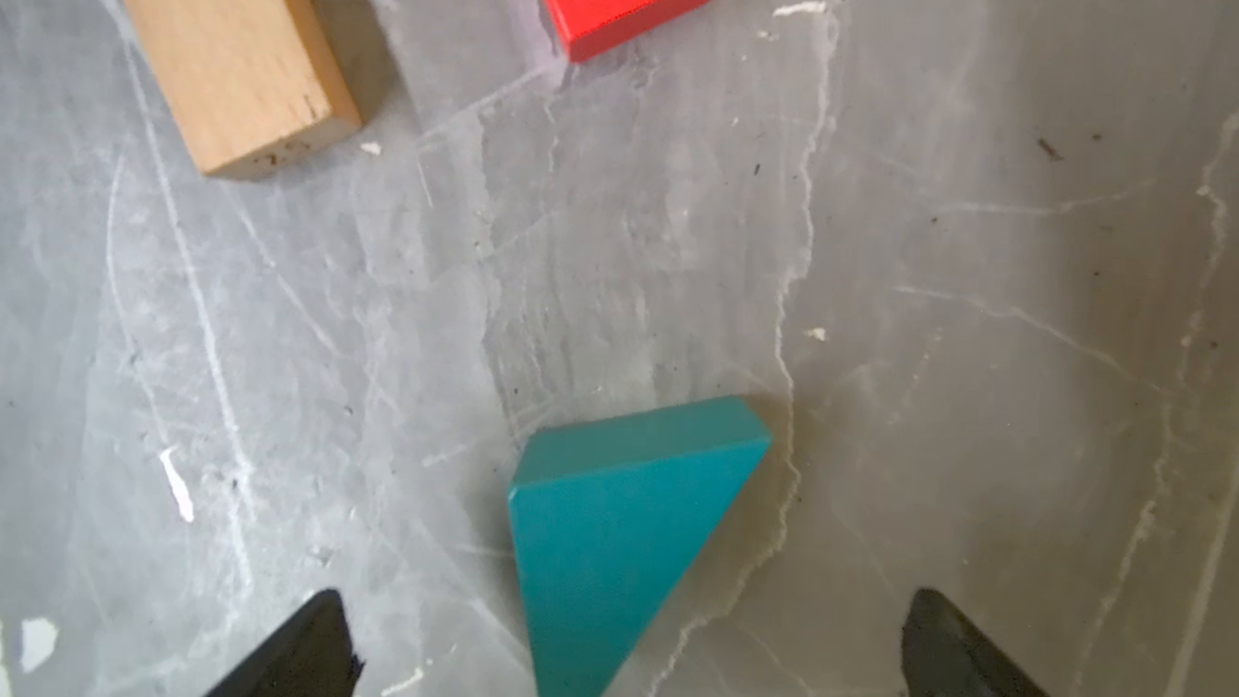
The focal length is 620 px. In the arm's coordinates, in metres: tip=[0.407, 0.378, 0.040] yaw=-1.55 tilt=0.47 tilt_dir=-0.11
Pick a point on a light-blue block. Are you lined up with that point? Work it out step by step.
Light-blue block: at (623, 491)
Going straight down, the gripper lands at: (600, 587)
Offset right in the image ≈ 0.004 m
Offset up in the image ≈ 0.016 m
Image right, in the arm's axes = (cos(yaw), sin(yaw)) = (cos(-1.55), sin(-1.55)) = (0.021, -1.000)
Image up, in the arm's axes = (-sin(yaw), cos(yaw)) = (1.000, 0.021)
Move = offset right × image right + offset up × image up = 0.004 × (0.021, -1.000) + 0.016 × (1.000, 0.021) = (0.016, -0.004) m
Target = tip + move = (0.407, 0.378) + (0.016, -0.004) = (0.423, 0.374) m
Distance to move = √(0.016² + (-0.004)²) = 0.016 m
Lined up (within 0.02 m)? 0.016 < 0.02, so yes
